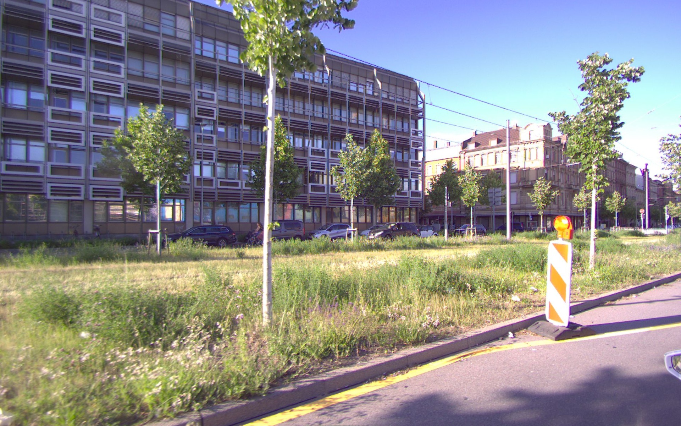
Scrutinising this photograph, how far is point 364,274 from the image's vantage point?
6845 millimetres

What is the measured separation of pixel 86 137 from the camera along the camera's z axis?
2722 cm

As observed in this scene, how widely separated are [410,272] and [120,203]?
30.2m

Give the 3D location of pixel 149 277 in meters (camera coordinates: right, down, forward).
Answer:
(-4.16, 1.27, 7.50)

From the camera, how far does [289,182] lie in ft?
94.2

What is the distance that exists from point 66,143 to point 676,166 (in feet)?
129

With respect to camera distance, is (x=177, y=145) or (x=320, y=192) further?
(x=320, y=192)

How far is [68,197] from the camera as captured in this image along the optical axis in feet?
90.3

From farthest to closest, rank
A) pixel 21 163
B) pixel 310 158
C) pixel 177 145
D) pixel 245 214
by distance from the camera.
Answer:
pixel 310 158, pixel 245 214, pixel 21 163, pixel 177 145

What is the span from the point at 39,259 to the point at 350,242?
12667 mm

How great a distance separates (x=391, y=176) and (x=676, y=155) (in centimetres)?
2199

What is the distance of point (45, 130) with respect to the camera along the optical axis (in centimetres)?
2600

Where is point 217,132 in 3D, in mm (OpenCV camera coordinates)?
(-14058, -8866, 39103)

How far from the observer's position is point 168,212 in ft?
102

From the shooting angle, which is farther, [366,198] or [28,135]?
[366,198]

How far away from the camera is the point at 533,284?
7143 millimetres

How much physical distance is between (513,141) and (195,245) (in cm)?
6707

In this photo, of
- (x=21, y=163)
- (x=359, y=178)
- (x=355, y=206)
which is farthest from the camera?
(x=355, y=206)

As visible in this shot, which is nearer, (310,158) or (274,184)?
(274,184)

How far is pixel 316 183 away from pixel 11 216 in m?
26.9

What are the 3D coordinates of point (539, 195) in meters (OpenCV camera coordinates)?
(18.04, -1.78, 32.10)

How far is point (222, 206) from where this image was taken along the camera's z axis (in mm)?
36225

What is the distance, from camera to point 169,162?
49.3 ft
